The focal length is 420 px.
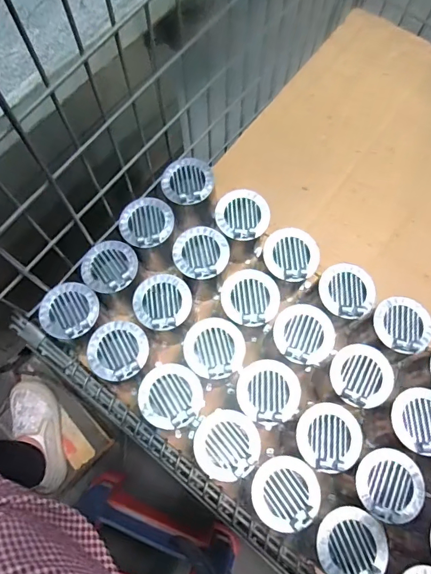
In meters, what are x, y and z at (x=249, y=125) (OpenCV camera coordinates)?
(0.070, -0.330, 0.857)

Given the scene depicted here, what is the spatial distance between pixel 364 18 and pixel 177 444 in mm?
926

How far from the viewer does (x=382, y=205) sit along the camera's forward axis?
2.643 ft

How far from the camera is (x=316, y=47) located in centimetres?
88.6

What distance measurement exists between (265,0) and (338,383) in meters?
0.584

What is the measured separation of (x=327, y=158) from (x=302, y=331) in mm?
400

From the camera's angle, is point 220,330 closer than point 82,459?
Yes

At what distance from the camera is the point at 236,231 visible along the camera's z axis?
2.135 ft

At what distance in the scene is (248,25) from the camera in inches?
25.46

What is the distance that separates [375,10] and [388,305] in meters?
0.702

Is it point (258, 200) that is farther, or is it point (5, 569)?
point (258, 200)

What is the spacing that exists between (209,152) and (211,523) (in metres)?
0.800

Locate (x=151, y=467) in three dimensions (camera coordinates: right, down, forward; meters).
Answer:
(-0.154, 0.436, 1.013)

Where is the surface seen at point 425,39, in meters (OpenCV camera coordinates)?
(0.438, -0.516, 0.872)

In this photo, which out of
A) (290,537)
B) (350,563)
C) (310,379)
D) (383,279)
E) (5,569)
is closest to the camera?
(5,569)

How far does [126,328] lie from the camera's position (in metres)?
0.614

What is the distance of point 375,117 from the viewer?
854 mm

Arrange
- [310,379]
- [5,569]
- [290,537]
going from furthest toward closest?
1. [310,379]
2. [290,537]
3. [5,569]

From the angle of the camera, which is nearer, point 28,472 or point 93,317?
point 93,317

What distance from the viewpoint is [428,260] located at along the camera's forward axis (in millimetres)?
766

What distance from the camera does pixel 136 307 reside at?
0.625 metres

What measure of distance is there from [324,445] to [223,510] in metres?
0.162

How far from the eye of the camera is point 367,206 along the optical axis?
2.636 ft
